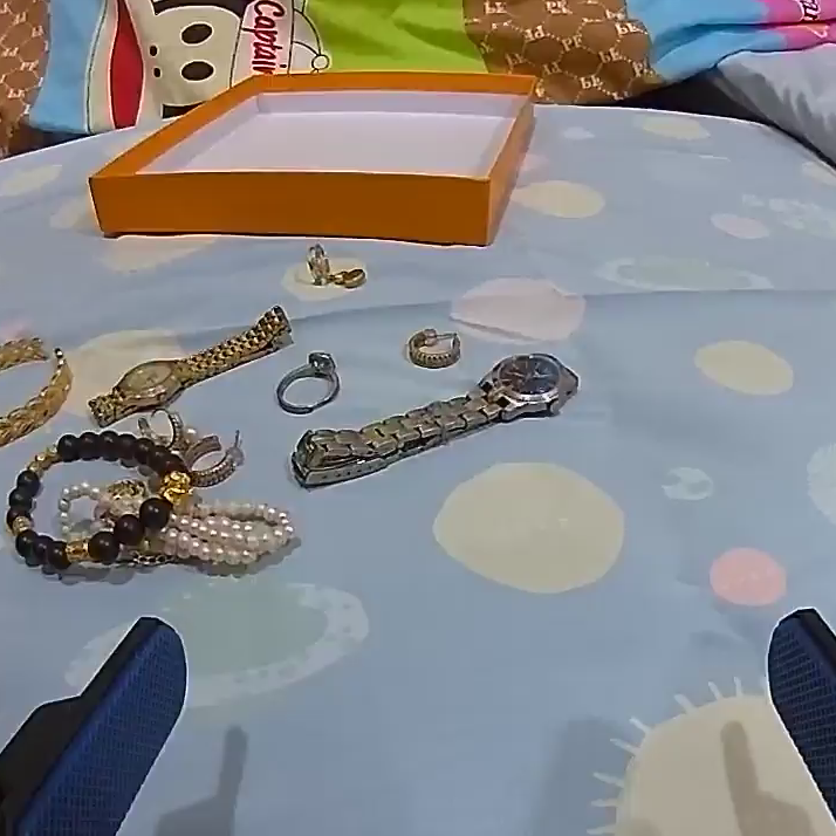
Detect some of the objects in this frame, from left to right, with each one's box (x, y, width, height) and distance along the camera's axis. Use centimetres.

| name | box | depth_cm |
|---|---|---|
| black bead bracelet | [6, 431, 186, 142] | 17.7 |
| orange box | [89, 71, 444, 174] | 39.5 |
| gold wristwatch | [89, 307, 203, 119] | 22.8 |
| silver wristwatch | [292, 354, 286, 134] | 22.4 |
| gold ring | [406, 328, 55, 41] | 24.9 |

